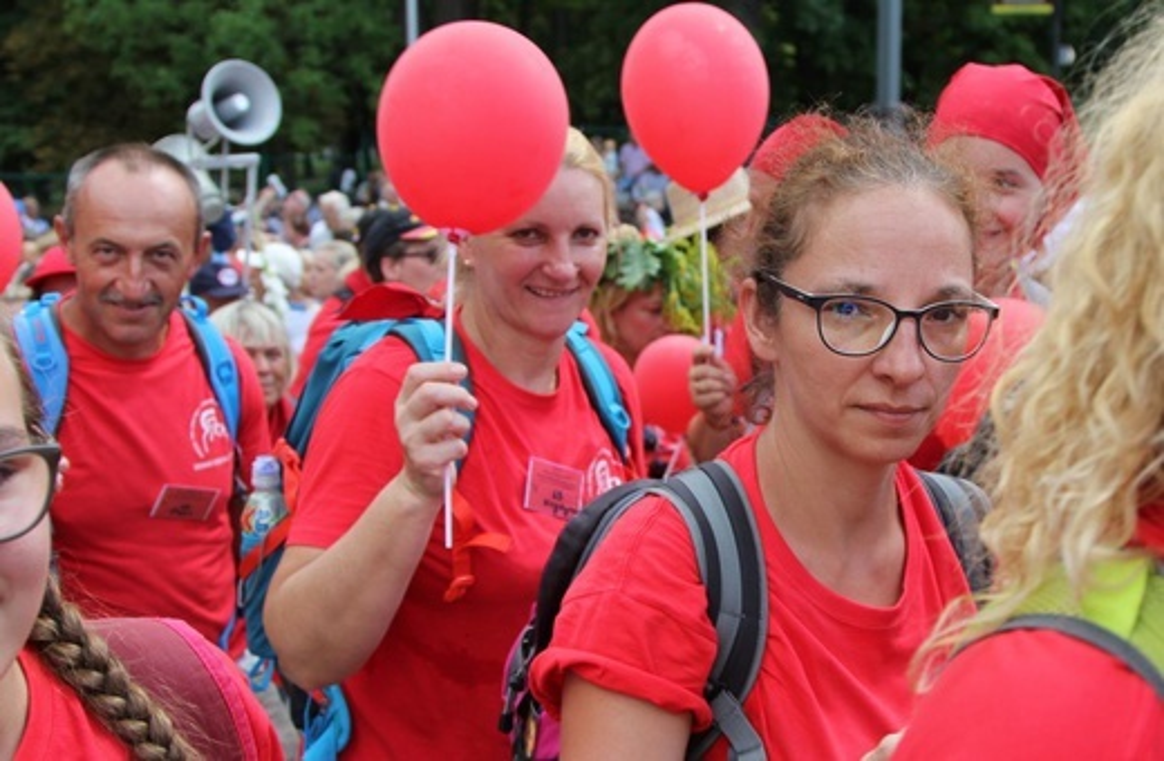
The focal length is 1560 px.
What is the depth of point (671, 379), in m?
5.109
